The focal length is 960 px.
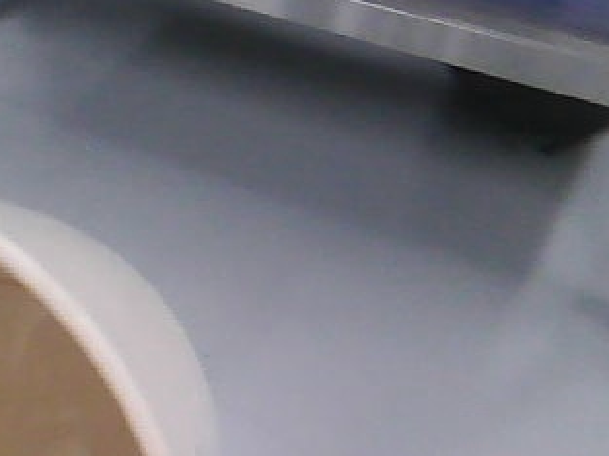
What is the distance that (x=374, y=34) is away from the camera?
1.25m

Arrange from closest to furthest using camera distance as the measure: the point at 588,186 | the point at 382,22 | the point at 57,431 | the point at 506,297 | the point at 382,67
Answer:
the point at 57,431, the point at 382,22, the point at 506,297, the point at 588,186, the point at 382,67

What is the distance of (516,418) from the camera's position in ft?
4.17

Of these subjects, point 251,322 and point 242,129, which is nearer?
point 251,322

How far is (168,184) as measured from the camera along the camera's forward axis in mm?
1564

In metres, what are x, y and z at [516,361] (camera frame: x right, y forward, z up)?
(0.286, 1.336, -0.182)

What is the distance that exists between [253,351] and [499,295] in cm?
36.8

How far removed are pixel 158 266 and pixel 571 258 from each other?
612 millimetres

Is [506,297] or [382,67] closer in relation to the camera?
[506,297]

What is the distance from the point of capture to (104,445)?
0.20 meters

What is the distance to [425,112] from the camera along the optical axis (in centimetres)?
172.4

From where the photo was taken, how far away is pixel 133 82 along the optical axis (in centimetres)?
175.9

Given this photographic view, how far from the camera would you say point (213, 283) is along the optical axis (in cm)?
141.2

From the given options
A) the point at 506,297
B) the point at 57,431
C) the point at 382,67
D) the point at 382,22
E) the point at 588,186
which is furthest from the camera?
the point at 382,67

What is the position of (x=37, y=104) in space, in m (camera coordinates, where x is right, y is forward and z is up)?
(-0.475, 1.704, 0.222)

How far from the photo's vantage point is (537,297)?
142.2 cm

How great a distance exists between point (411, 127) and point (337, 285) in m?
0.40

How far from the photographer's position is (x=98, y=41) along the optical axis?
1.85 meters

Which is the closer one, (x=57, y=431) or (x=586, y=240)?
(x=57, y=431)

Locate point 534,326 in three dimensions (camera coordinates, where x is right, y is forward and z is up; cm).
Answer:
(31.8, 138.3, -13.9)

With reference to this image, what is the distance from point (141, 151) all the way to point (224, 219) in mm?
219

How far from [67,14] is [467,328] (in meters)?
1.05

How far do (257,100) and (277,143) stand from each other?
122 millimetres
